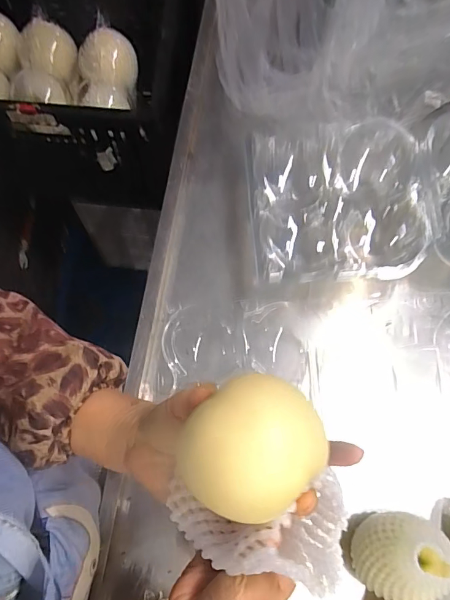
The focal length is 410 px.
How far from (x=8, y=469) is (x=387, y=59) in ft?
1.911

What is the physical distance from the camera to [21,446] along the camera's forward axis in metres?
0.264

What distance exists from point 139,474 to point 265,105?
20.01 inches

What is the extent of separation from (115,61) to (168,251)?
40.3 cm

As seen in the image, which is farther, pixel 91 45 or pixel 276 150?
pixel 91 45

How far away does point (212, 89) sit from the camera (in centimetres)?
66.7

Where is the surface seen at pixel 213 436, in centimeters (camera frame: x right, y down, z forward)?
(-0.6, 6.7, 18.4)

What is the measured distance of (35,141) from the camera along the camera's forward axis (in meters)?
0.757

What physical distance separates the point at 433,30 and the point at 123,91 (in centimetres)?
45.5

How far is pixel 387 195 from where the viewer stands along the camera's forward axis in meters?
0.570

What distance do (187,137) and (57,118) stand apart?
22.0cm

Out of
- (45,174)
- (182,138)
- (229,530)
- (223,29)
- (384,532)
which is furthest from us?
(45,174)

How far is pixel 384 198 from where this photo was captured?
0.574 meters

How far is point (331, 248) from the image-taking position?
532 millimetres

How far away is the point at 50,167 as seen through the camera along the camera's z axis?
82.5cm

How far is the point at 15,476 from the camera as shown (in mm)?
245

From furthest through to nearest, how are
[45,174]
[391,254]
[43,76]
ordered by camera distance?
[45,174]
[43,76]
[391,254]

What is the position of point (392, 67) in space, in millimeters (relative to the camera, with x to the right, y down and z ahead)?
(187, -246, 569)

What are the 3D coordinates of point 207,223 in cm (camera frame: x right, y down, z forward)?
(-2.7, -8.4, 58.2)

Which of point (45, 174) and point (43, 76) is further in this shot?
point (45, 174)

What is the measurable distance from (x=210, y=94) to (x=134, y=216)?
61.0 cm

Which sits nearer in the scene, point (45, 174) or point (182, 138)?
point (182, 138)

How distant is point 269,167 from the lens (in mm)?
572
